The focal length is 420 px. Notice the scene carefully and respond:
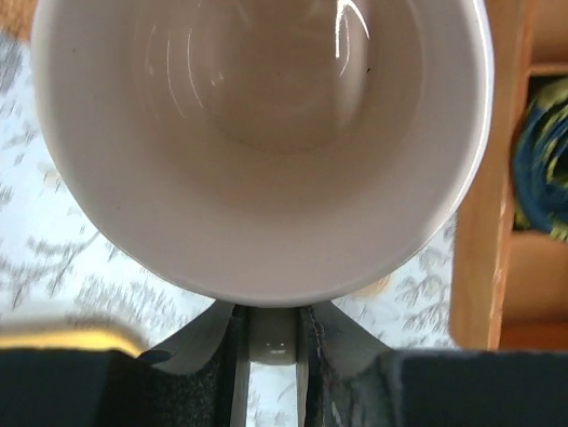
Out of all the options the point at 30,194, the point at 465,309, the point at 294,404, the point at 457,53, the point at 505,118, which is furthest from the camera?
the point at 294,404

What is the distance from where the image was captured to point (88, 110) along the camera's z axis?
90mm

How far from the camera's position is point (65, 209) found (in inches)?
9.90

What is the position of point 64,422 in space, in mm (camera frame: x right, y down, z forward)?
(-16, 15, 30)

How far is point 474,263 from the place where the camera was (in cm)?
25.5

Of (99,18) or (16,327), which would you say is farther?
(16,327)

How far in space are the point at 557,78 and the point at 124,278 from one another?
10.46 inches

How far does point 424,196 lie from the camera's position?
0.090 m

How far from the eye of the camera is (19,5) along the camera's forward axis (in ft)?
0.720

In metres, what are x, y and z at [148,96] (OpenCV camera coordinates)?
(-0.035, -0.030, 0.108)

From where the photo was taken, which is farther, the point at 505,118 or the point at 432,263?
the point at 432,263

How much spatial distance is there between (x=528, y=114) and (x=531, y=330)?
0.161 metres

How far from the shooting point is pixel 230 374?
0.216 ft

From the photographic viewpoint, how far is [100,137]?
9.3cm

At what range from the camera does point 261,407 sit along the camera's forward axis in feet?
0.973

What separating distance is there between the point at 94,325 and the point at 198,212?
0.204m

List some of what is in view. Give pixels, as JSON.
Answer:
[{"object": "pink cup", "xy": [262, 124]}, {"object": "orange tray", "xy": [479, 178]}]

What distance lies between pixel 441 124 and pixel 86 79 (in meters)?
0.075
